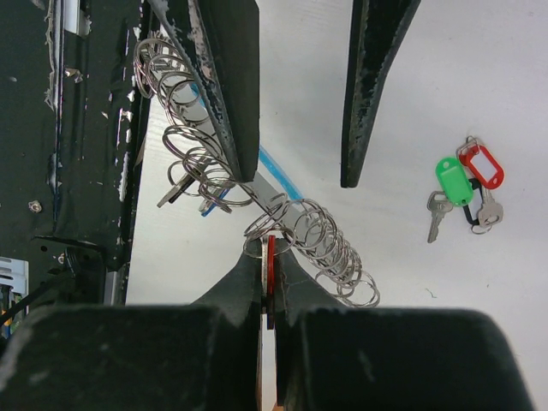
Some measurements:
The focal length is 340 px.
Tell me how wide the red-tagged key at (476, 157) is.
2.2cm
The green tag at (451, 177), length end to end?
4.8cm
How far apart, point to point, are the red-tagged key at (476, 157) and the green tag at (451, 177)?
2.6cm
How far off is the silver key at (491, 213) from whoever took this picture?
31.2cm
